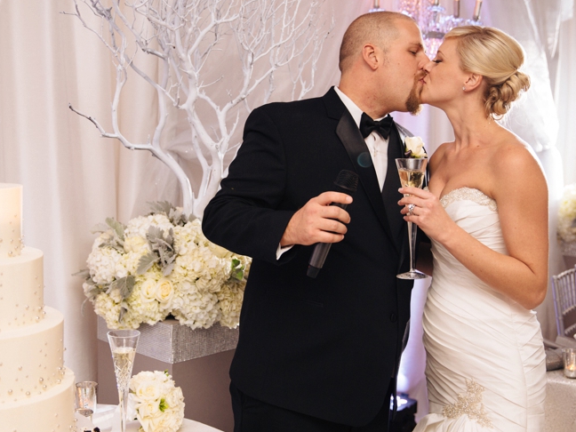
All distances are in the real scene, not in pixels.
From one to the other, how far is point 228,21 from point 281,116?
120 centimetres

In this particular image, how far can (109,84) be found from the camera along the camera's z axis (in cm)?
349

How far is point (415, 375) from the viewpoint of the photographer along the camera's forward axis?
17.5ft

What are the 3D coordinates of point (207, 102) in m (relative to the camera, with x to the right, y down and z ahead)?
(-0.40, -0.56, 3.61)

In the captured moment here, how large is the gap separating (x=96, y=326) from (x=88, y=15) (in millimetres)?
1447

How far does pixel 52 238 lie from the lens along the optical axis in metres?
3.25

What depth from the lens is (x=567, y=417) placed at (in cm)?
329

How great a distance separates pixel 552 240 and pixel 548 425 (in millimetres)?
3290

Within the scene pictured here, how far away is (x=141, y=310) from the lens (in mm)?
2889

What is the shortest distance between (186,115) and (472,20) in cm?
191

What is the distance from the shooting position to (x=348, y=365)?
2283 millimetres

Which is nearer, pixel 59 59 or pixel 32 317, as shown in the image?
pixel 32 317

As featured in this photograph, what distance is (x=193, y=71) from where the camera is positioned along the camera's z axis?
10.2 feet

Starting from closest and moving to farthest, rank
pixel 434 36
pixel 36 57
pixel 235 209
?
1. pixel 235 209
2. pixel 36 57
3. pixel 434 36

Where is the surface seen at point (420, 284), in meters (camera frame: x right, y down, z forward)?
(0.91, 0.47, 5.12)

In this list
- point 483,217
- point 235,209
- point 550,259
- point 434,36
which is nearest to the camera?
point 235,209

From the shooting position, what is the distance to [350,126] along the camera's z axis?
7.82 feet

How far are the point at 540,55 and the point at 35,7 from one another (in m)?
4.01

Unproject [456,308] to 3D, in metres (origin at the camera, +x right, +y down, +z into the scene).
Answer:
(0.58, 0.32, 2.58)

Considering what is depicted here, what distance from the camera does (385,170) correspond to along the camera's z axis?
8.03 ft

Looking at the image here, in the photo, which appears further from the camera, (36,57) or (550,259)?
(550,259)

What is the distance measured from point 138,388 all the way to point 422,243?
47.7 inches

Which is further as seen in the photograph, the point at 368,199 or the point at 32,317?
the point at 368,199
